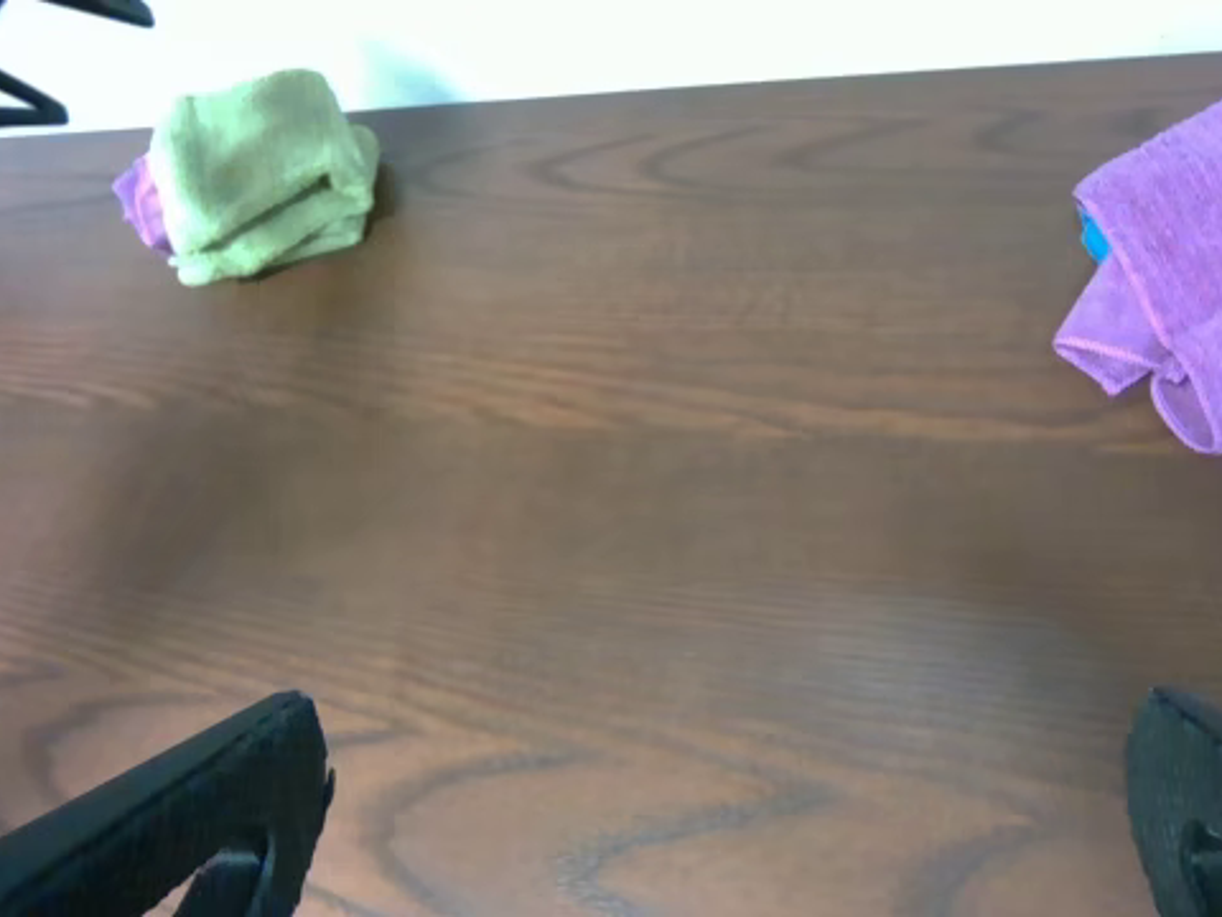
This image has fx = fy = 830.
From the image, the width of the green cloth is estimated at 16 cm.
